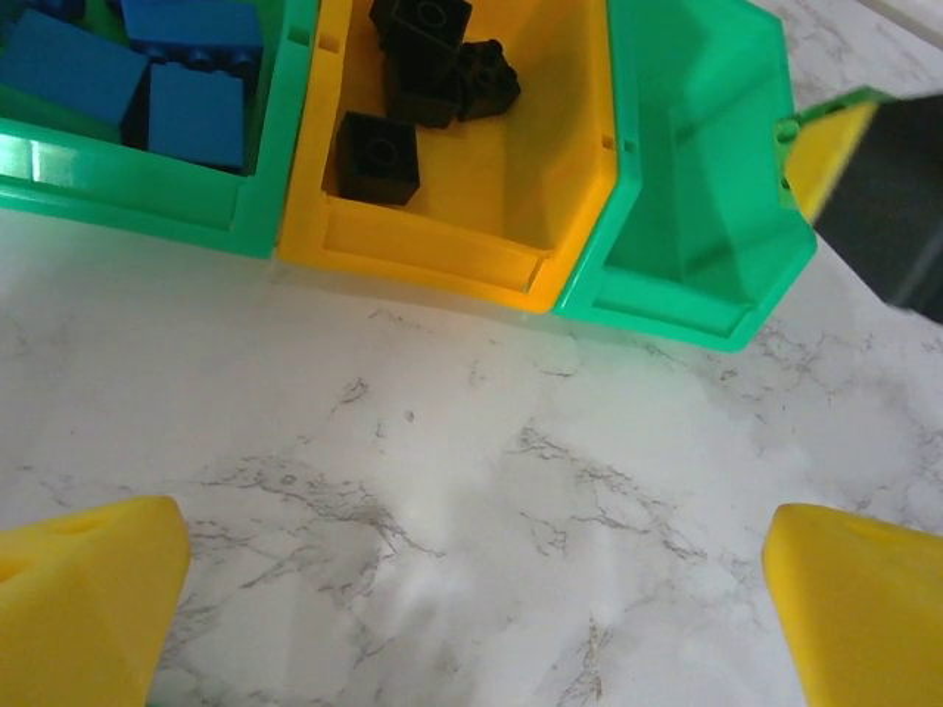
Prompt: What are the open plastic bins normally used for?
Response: Storing and sorting small items

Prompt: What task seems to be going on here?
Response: Toy bricks seem to be getting sorted into bins by colour.

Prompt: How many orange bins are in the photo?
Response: There is one orange bin.

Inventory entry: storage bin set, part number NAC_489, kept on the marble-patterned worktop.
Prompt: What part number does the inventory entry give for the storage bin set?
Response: The part number given is NAC_489.

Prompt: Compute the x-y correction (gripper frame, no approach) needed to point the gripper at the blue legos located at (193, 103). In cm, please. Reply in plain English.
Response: 10.5 cm to the left and 4.8 cm up to line up with the blue legos located at (193, 103).

